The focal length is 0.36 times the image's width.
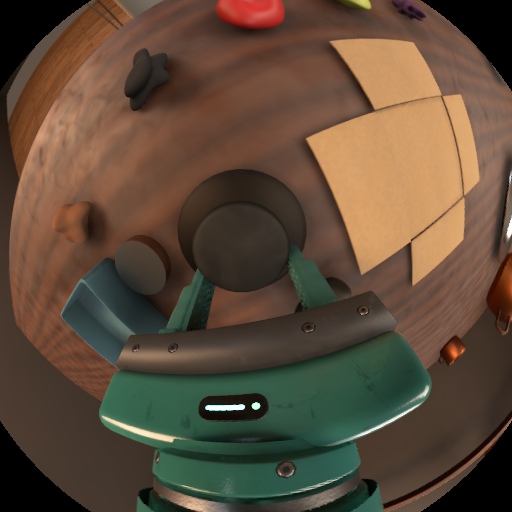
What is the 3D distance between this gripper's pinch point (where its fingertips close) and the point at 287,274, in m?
0.046

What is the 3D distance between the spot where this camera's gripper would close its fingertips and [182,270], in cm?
6.9

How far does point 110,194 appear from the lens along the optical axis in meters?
0.130

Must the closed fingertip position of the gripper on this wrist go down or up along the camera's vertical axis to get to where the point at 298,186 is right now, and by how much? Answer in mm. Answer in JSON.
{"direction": "up", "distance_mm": 65}

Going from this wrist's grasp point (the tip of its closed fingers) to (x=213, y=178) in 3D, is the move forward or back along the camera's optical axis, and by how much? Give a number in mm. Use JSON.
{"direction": "back", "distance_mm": 26}

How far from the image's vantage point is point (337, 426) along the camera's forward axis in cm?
2.6

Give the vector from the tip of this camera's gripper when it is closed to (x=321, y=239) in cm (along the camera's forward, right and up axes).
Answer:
(1.1, 6.7, 2.3)

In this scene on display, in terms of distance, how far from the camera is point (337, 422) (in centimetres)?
2.6

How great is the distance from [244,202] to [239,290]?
64 millimetres

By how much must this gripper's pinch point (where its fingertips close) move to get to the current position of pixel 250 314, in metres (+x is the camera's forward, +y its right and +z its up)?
(0.047, 0.000, -0.058)

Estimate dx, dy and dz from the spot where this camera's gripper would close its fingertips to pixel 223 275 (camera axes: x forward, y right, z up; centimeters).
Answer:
(-2.4, -1.7, -0.6)

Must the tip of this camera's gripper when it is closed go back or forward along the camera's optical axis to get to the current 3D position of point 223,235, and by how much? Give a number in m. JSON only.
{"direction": "back", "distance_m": 0.037}

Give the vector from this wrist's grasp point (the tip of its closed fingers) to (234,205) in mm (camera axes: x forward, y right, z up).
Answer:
(-45, -7, 38)

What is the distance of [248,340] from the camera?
0.057 m

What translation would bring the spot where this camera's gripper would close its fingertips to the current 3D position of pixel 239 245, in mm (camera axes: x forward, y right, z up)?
(-34, -4, 15)

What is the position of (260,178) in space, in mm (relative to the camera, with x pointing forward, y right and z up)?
(127, 3, 57)

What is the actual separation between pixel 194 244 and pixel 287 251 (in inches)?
2.46

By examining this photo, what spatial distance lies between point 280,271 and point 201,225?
6.3 centimetres

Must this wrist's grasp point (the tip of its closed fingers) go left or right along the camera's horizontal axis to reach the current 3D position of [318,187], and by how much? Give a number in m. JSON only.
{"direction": "right", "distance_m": 0.059}

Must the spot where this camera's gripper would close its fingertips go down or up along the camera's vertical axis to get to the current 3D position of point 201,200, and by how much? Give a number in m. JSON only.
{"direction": "up", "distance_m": 0.050}
